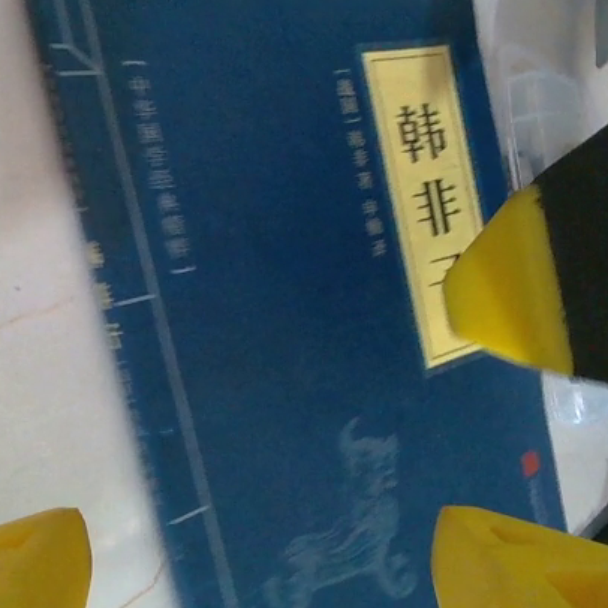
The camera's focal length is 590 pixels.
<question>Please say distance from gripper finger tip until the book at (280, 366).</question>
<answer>63 mm</answer>
